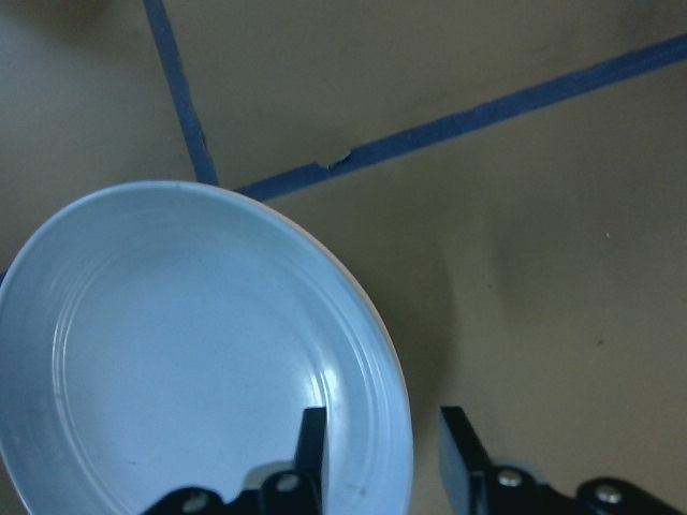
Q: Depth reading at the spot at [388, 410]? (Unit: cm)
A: 21.1
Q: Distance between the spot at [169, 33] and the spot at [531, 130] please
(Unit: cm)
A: 17.4
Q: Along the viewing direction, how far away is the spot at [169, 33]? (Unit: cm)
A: 23.7
